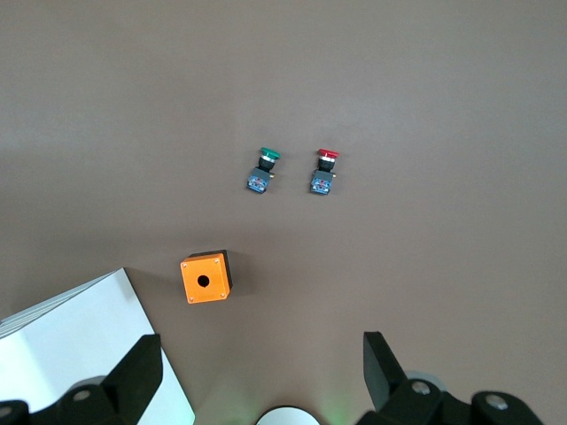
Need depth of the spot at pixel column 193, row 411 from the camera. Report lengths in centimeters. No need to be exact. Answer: 72 cm
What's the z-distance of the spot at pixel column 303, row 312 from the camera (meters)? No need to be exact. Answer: 0.68 m
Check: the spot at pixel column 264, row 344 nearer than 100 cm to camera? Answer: yep
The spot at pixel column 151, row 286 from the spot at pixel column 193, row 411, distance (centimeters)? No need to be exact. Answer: 29 cm
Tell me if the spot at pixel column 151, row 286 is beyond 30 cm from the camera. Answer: yep
